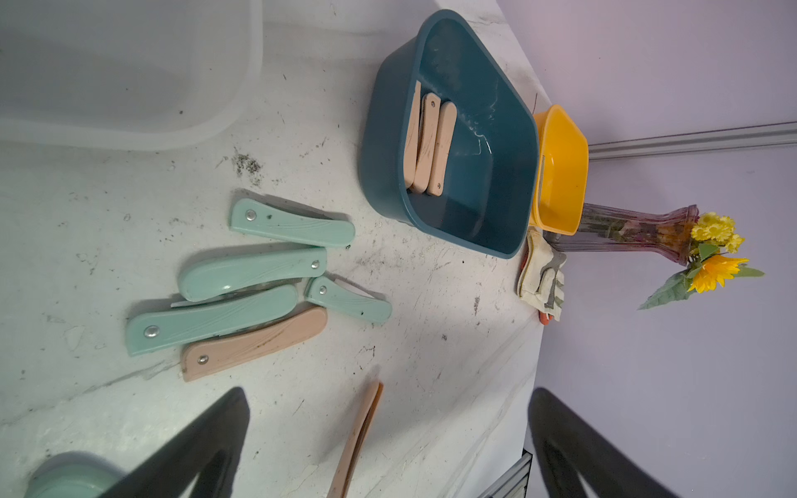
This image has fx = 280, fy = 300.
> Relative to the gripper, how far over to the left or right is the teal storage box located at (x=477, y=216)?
11.9 cm right
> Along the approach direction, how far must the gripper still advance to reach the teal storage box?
30.3 cm
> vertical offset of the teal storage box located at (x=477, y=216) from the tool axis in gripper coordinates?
5.5 cm down
